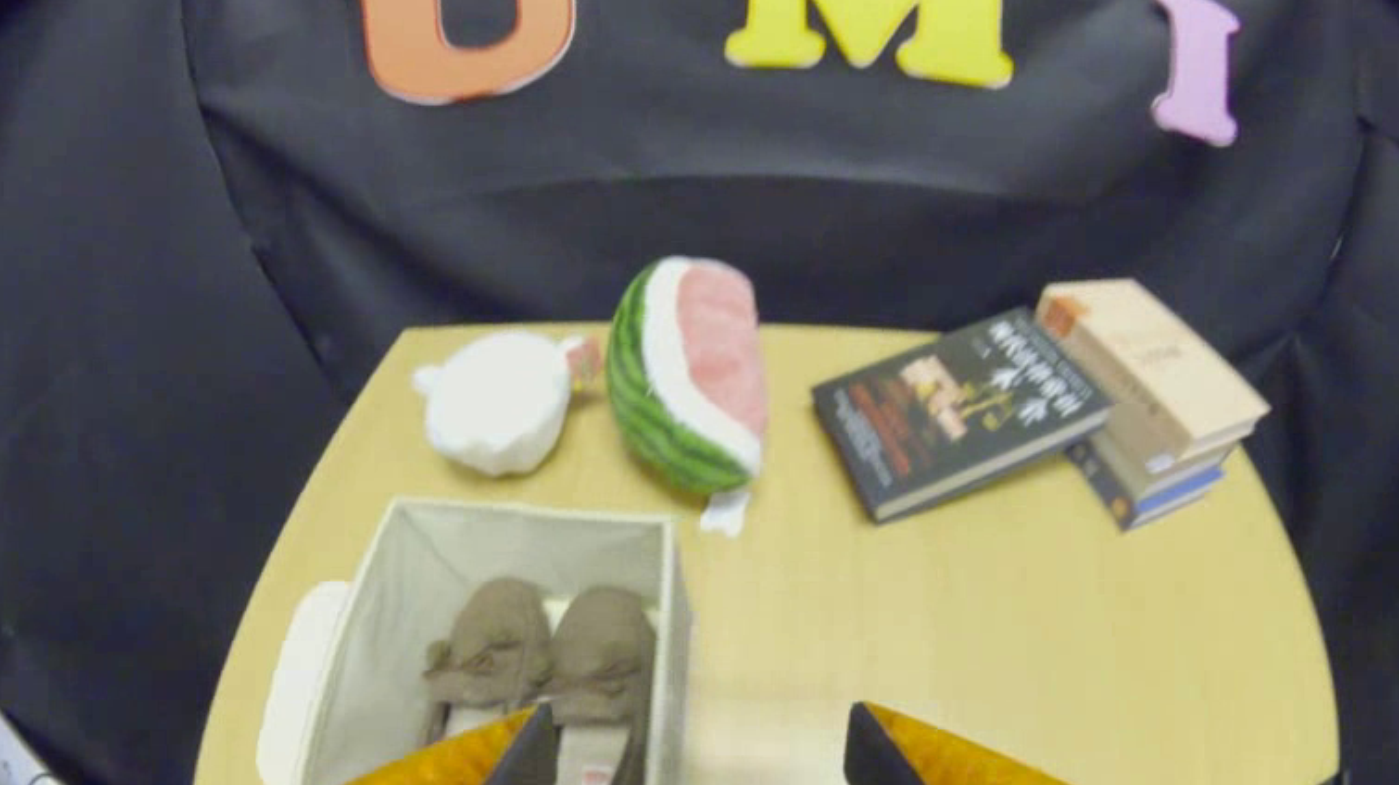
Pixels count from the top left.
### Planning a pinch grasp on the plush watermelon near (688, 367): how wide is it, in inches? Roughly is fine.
5 inches.

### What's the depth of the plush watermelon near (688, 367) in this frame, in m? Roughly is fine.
0.50 meters.

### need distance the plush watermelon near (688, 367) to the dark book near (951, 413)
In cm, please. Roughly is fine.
25 centimeters.

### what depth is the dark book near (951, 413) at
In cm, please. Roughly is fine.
53 centimeters.

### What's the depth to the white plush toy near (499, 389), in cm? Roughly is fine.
52 centimeters.

